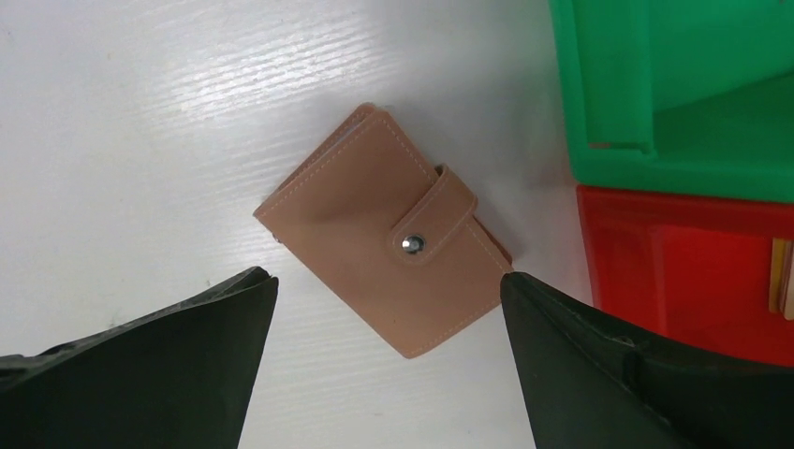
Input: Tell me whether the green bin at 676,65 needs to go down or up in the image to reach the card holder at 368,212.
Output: Down
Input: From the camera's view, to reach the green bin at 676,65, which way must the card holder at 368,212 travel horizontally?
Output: Right
